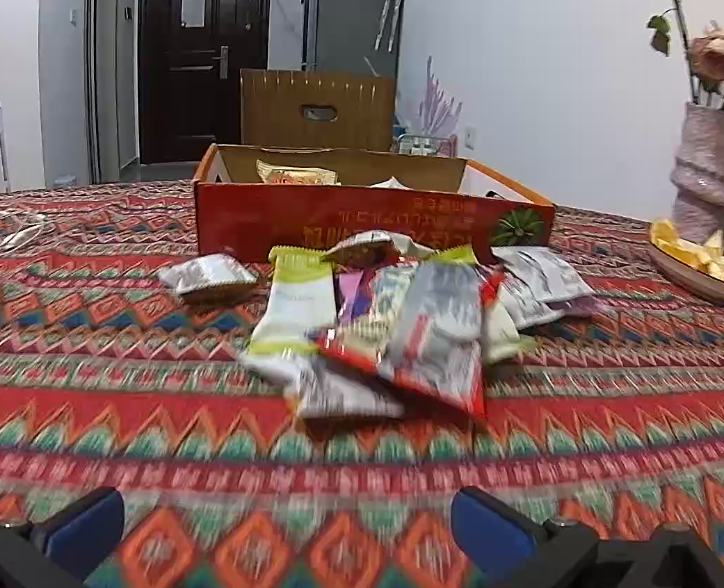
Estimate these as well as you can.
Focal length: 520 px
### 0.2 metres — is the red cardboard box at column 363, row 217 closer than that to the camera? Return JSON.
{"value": false}

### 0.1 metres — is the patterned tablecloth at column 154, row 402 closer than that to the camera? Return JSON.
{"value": false}

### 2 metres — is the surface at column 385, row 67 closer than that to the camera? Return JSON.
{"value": false}

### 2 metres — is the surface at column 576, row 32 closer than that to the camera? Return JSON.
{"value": true}

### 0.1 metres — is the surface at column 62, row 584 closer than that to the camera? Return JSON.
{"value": true}

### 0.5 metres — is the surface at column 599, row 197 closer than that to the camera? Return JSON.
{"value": false}

